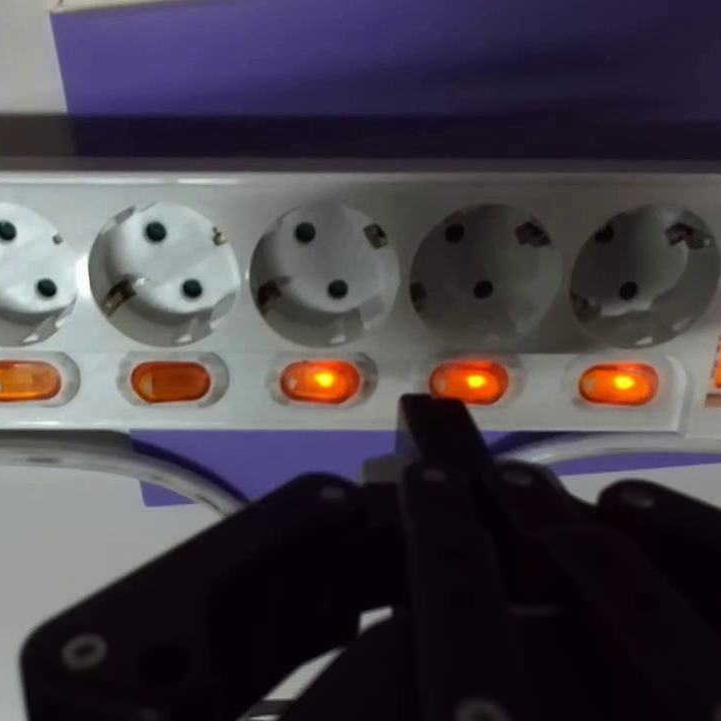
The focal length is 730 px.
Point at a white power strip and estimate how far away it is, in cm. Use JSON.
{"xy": [542, 273], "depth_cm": 19.9}
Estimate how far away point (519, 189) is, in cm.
18.4
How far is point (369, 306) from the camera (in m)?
0.206
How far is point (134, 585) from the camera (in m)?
0.097
